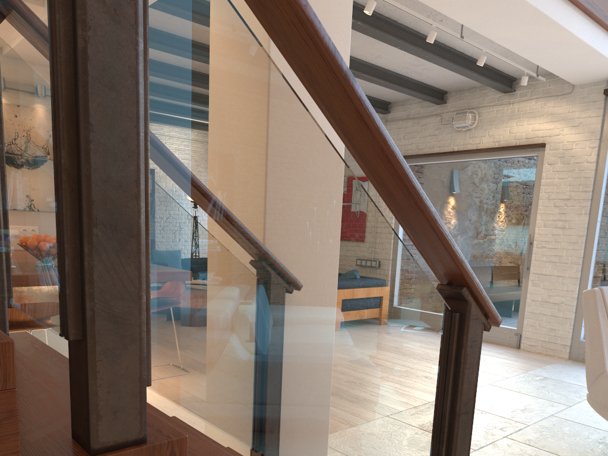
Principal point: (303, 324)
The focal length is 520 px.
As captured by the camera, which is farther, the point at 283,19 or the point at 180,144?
the point at 283,19

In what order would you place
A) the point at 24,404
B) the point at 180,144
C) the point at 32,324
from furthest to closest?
the point at 32,324, the point at 24,404, the point at 180,144

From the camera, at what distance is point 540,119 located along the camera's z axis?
18.6ft

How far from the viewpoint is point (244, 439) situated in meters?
1.01

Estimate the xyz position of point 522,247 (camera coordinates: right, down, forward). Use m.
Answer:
(2.54, -0.89, 6.02)

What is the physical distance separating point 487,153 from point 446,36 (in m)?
1.84

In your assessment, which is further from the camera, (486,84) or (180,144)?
(486,84)

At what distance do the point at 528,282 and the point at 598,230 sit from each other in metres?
0.89

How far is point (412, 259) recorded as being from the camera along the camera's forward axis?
49.8 inches

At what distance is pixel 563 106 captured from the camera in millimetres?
5465

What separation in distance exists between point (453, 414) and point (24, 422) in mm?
1084

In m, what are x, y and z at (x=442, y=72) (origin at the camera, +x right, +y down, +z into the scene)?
(1.52, -2.78, 5.70)

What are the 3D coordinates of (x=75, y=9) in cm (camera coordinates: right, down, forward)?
(-29, -40, 67)

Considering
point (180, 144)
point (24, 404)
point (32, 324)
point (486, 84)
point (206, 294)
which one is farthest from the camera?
point (486, 84)

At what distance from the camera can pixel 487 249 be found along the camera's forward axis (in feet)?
20.8

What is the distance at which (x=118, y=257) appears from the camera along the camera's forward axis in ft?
2.45

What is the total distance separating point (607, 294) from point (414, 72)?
3.66m

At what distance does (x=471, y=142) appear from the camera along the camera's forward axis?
6.28m

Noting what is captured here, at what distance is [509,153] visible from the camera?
5.98 m

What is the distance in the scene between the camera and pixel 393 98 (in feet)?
22.6

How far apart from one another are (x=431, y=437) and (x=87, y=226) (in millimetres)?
1096

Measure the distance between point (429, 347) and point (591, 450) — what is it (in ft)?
8.03

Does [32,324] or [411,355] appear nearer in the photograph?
[411,355]
